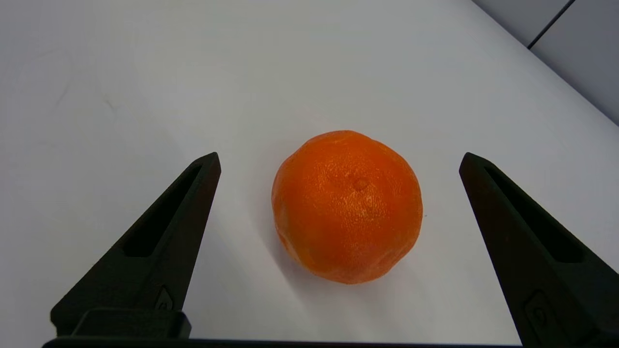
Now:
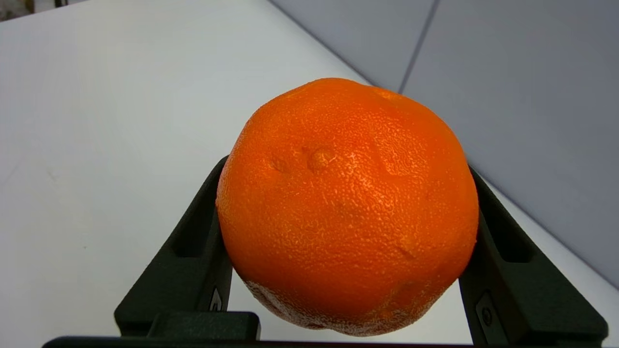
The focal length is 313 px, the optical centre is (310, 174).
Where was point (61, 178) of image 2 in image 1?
[131, 96]
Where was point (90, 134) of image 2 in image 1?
[159, 47]
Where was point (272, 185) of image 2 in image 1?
moved
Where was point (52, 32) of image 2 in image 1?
out of view
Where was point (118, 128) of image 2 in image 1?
[192, 42]
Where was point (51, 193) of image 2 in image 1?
[122, 114]
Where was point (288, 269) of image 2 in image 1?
on the gripper
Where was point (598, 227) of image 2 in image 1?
out of view
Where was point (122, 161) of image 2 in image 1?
[201, 83]
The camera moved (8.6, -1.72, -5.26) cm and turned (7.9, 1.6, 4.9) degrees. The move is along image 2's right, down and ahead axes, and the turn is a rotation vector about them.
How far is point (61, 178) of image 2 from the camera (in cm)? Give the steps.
Same point in image 1: (131, 96)
Lens distortion: small
Without the rotation = (131, 96) rotated by (-7.9, -1.6, -4.9) degrees = (119, 155)
Disparity in x = 119 - 61 = 58 px
Pixels from centre = 119 - 310 = -191 px
Depth = (focal length × move right - pixels from centre × move ahead) / disparity = (313 × 8.6 - (-191) × (-5.26)) / 58 = (2691.8 - 1004.66) / 58 = 1687.14 / 58 = 29.1 cm
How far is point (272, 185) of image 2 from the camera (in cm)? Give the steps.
Same point in image 1: it moved, so can't triangulate
Depth ≈ 7.2 cm
